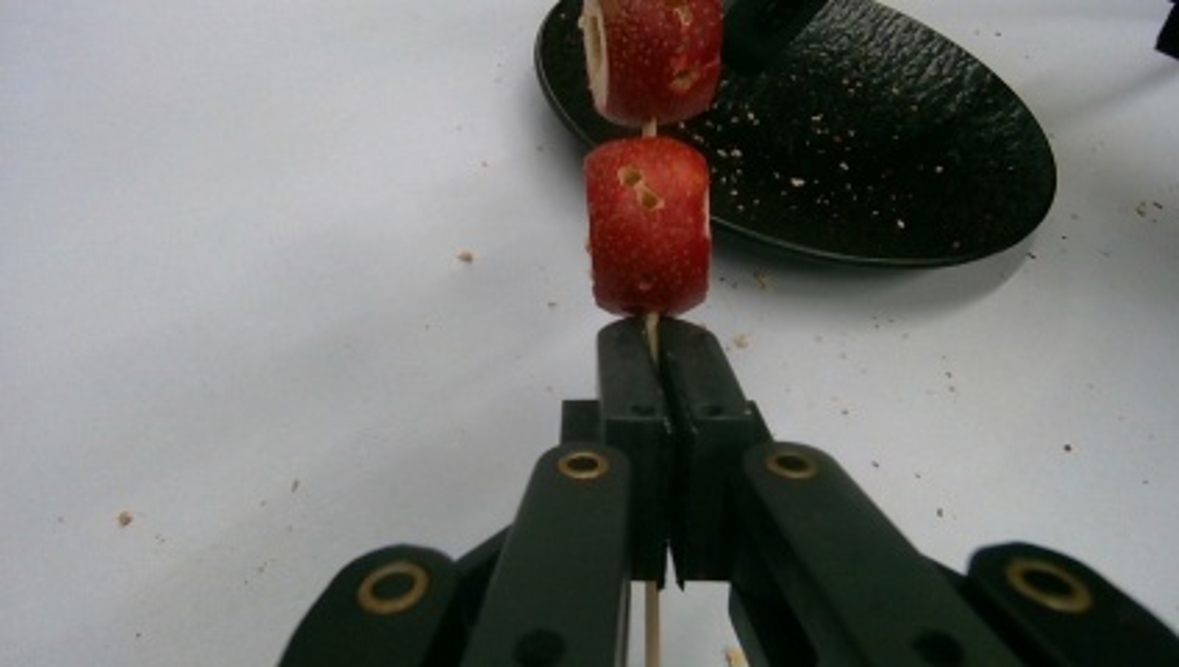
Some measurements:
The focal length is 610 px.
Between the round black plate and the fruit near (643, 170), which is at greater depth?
round black plate
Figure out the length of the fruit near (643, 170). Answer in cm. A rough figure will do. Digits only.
3
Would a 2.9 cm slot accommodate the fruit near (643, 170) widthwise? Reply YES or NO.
YES
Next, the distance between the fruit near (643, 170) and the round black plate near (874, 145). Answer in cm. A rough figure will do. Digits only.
20
